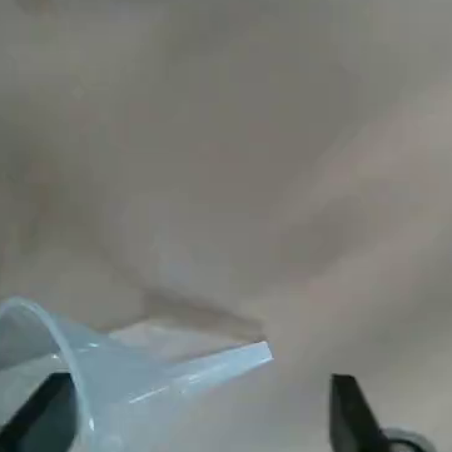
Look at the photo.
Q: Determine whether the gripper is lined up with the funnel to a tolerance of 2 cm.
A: nope
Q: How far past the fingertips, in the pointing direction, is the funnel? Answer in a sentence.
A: In the gripper's forward direction, the gap from the tips to the funnel measures 6.0 cm.
